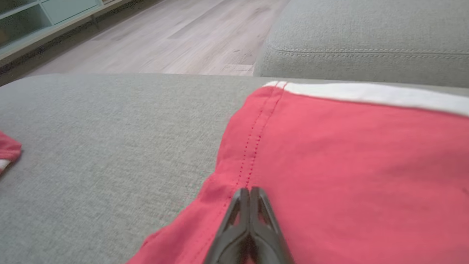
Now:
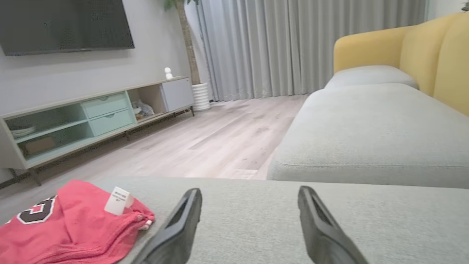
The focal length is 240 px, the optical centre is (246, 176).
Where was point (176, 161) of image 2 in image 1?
[153, 54]
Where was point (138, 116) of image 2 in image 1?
out of view
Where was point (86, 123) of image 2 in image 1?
[37, 7]
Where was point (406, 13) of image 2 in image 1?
out of view
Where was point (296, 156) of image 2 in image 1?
[299, 35]
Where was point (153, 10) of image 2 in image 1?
out of view
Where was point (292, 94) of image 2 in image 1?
out of view
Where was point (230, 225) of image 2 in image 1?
[139, 175]
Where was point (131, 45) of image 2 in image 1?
out of view
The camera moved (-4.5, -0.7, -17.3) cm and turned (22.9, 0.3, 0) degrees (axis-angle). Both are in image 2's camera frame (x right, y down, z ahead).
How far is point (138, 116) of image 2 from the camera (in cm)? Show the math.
Match in image 1: out of view, so can't triangulate
Depth by eye ~ 247.3 cm
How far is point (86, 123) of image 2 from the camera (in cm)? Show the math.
Match in image 1: (37, 7)
Lens distortion: too large to triangulate
Depth by eye ~ 191.6 cm
